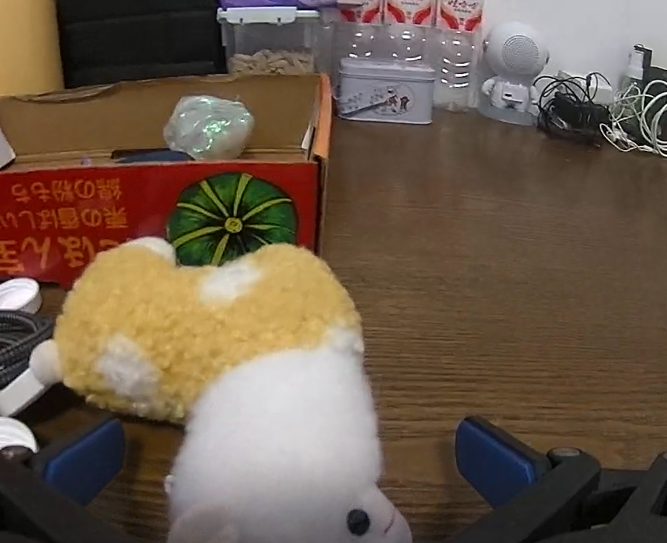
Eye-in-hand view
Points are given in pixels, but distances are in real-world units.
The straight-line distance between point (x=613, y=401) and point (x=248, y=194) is 18.0 centimetres.
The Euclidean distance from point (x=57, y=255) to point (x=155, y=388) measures 12.3 centimetres.
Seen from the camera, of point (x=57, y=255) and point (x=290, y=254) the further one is point (x=57, y=255).
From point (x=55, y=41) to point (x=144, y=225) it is 40.1 centimetres.
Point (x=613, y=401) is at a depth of 19.1 centimetres.
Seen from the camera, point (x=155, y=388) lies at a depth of 14.4 centimetres.
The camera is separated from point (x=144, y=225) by 21.7 centimetres.
